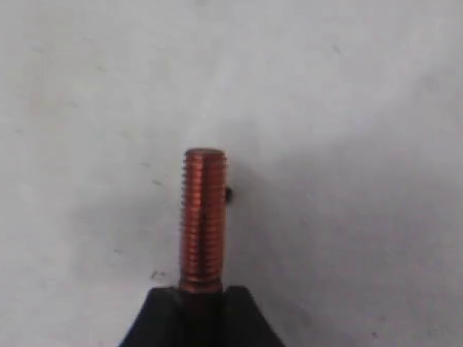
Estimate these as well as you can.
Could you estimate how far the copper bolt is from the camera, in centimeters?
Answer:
Depth: 10.0 centimeters.
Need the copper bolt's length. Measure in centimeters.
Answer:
Estimated 2.8 centimeters.
